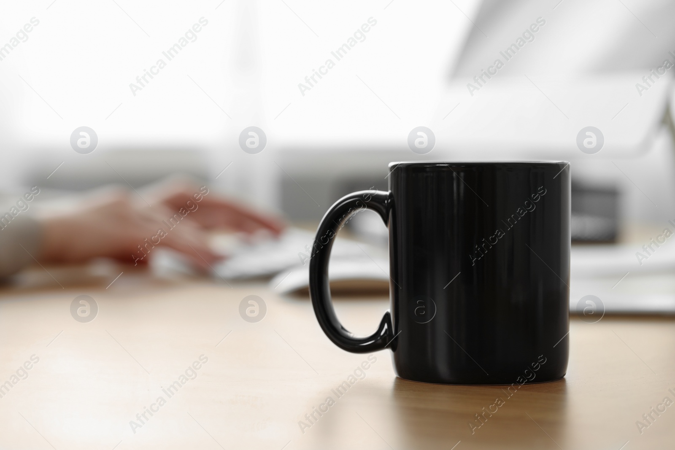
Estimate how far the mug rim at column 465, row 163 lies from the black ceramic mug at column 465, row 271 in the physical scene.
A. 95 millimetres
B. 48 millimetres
B
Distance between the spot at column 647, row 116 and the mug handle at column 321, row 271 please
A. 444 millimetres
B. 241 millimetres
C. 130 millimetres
B
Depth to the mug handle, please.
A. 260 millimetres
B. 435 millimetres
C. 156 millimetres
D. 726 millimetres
B
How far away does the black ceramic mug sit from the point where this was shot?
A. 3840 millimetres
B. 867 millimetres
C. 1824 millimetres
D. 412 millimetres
D
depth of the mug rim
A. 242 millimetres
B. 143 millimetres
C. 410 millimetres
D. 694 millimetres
C
